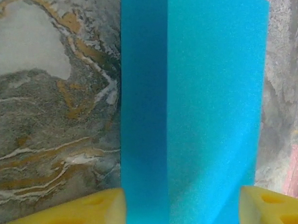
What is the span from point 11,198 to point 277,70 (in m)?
0.174

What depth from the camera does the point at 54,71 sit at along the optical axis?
0.072 metres

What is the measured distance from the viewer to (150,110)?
8.4 centimetres

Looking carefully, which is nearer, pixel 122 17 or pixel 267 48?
pixel 122 17

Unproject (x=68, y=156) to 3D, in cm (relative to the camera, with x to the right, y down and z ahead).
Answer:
(-2.4, 1.3, 8.3)

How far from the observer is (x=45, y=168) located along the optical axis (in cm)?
7.9

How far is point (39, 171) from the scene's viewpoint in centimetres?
7.8

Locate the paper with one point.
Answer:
[214, 109]

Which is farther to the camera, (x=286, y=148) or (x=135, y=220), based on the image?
(x=286, y=148)

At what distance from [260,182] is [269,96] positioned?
0.084 metres

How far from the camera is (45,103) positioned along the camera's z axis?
2.87 inches

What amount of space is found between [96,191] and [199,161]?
3.7 cm

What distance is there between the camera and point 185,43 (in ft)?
0.253

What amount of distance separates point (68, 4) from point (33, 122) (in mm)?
32

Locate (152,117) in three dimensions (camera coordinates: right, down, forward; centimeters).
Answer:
(0.1, 0.2, 8.4)

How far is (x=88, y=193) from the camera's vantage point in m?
0.092

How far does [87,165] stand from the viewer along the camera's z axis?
0.089 metres

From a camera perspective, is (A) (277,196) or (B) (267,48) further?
(B) (267,48)
